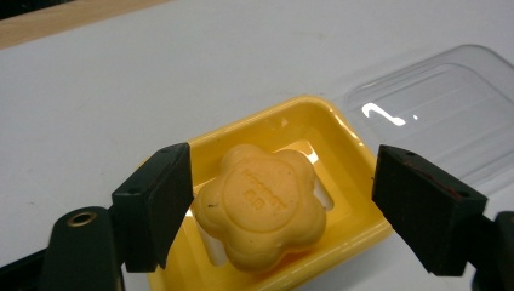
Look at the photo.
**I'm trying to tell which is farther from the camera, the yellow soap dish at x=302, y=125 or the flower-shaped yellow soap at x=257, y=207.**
the yellow soap dish

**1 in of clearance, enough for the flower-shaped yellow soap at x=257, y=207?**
no

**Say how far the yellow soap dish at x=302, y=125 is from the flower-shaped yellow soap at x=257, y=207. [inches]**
about 2.9 in

